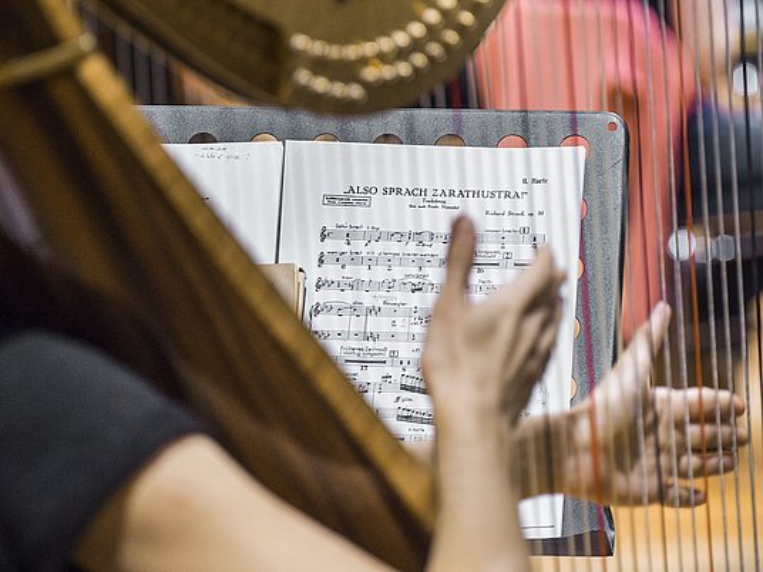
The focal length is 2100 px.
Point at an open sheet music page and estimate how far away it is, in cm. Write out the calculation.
Location: (404, 261)
Edge pixels: (339, 144), (561, 520)
Span in pixels = sqrt((561 - 339)**2 + (520 - 144)**2) = 437 px
Actual span ~ 35.5 cm
Distance from the camera = focal length * actual span / span in pixels = 2100 * 35.5 / 437 = 170.6 cm
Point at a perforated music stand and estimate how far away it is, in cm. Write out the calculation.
Location: (487, 133)
Edge pixels: (145, 107), (615, 337)
Span in pixels = sqrt((615 - 145)**2 + (337 - 107)**2) = 523 px
Actual span ~ 43.0 cm
Distance from the camera = focal length * actual span / span in pixels = 2100 * 43.0 / 523 = 172.7 cm
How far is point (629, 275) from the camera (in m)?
1.67
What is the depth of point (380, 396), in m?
1.71
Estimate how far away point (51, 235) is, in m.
1.29
